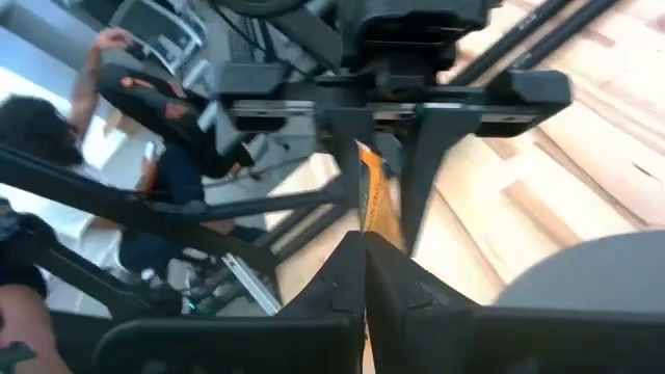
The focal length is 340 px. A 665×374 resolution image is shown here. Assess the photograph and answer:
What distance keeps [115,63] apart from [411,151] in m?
2.06

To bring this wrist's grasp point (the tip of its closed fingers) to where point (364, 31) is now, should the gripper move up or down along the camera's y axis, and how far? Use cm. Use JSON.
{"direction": "up", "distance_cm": 9.2}

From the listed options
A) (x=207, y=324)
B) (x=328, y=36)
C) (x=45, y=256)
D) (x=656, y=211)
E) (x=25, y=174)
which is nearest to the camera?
(x=207, y=324)

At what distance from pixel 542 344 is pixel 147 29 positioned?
3.90 metres

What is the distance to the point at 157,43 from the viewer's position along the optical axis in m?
3.26

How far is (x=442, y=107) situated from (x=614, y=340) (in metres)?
0.14

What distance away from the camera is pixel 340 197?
0.57m

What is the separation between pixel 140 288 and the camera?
0.66 meters

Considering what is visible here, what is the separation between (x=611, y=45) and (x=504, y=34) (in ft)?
0.46

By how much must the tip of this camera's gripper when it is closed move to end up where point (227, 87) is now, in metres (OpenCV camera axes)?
(-0.061, -0.068, 0.055)

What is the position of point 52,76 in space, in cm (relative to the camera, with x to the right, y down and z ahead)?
(-329.2, -134.0, 395.5)

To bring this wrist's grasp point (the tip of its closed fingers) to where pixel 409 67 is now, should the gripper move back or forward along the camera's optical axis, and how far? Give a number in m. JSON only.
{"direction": "forward", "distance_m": 0.064}

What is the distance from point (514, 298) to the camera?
37.8 centimetres

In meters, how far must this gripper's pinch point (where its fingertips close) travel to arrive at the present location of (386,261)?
0.03

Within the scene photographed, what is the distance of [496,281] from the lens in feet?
1.31

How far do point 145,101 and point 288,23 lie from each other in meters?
1.38

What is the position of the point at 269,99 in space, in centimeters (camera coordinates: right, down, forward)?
(-3.3, -4.9, 18.2)

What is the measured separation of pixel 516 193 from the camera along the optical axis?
0.43 metres

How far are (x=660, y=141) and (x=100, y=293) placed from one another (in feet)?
2.78

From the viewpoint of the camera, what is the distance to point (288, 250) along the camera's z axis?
636 mm

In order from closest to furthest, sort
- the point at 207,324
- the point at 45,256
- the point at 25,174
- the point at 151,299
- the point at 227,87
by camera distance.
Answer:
the point at 207,324 → the point at 227,87 → the point at 25,174 → the point at 45,256 → the point at 151,299

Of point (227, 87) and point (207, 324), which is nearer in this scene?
point (207, 324)

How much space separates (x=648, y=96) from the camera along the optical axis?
0.38 metres

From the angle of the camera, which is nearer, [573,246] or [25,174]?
[573,246]

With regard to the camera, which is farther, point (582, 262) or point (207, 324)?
point (582, 262)

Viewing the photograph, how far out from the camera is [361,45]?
0.547 feet

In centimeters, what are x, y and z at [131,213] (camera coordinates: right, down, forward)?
(-27.6, 3.4, 46.5)
